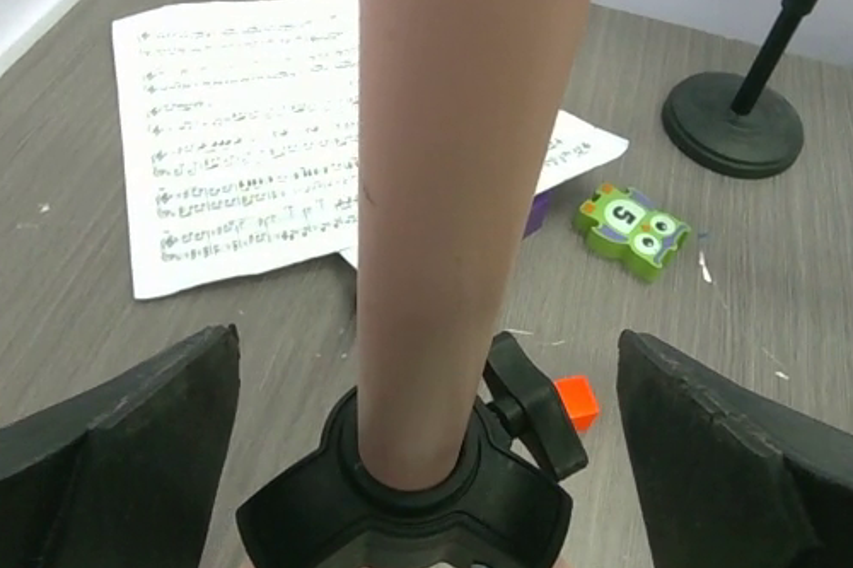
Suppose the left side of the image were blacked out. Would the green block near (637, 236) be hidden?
No.

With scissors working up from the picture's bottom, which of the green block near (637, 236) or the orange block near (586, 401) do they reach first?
The orange block.

